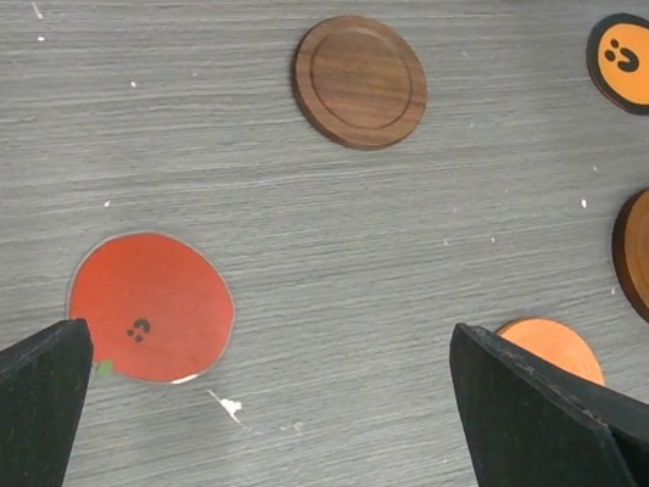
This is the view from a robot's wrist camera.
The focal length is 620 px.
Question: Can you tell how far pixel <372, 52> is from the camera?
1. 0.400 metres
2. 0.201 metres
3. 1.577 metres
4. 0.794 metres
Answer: 1.

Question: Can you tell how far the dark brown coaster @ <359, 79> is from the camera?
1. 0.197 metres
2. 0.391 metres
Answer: 2.

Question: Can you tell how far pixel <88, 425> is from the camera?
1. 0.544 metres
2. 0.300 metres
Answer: 2.

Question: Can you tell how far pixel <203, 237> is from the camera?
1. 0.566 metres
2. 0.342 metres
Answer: 2.

